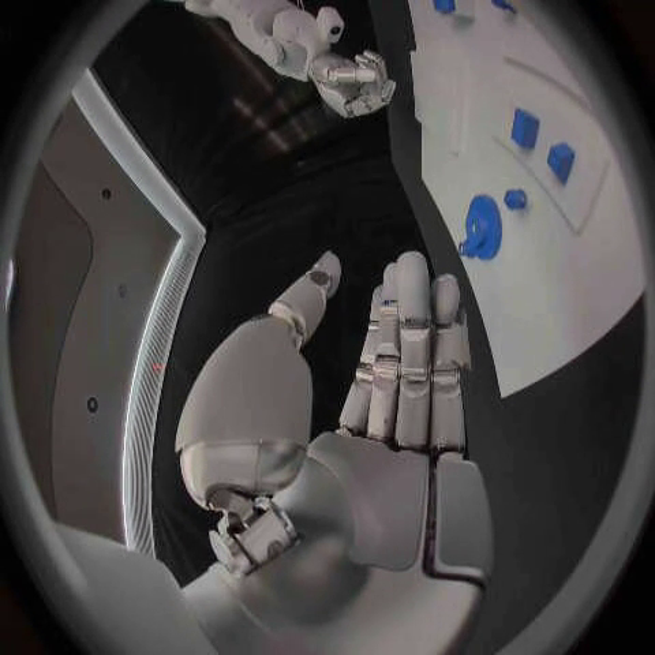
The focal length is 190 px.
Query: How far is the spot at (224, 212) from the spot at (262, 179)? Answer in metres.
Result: 0.423 metres.
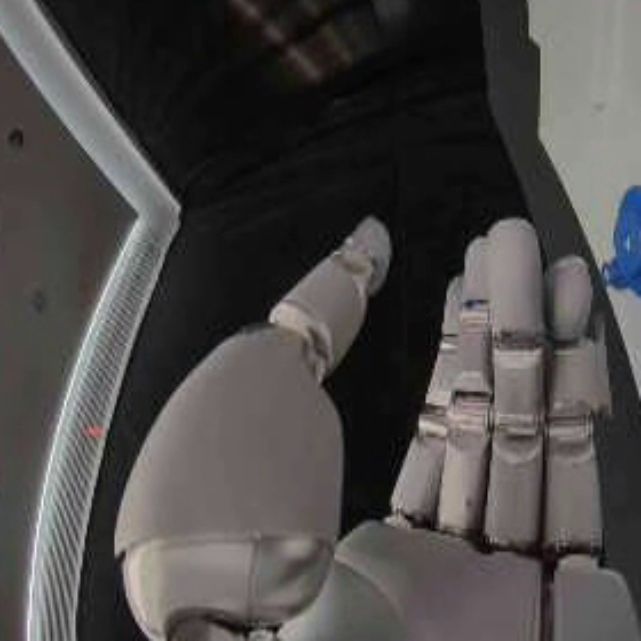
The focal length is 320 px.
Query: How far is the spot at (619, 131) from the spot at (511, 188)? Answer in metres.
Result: 0.713 metres.
